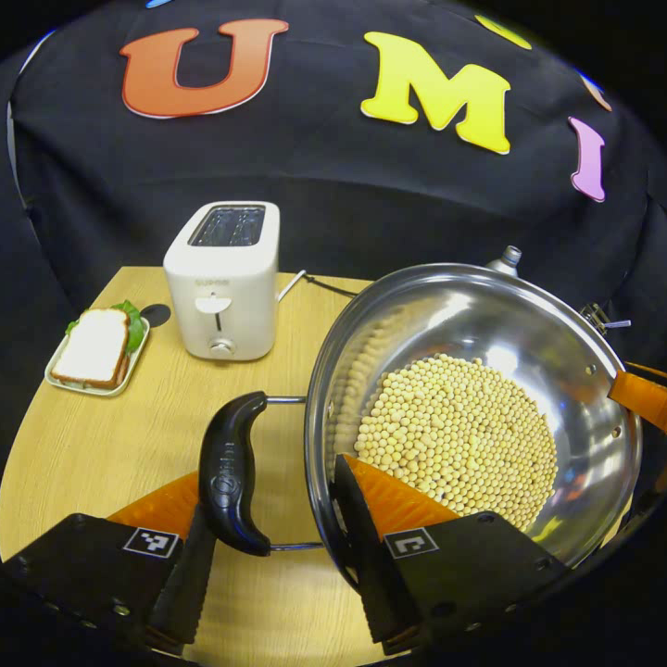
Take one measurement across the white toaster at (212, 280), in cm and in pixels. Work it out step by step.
Actual size ≈ 11.2 cm
Endpoints: (166, 280), (276, 281)
Apparent size = √((276 - 166)² + (281 - 280)²) = 110 px
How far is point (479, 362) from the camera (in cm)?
22.2
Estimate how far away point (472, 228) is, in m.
0.54
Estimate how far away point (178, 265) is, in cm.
27.1
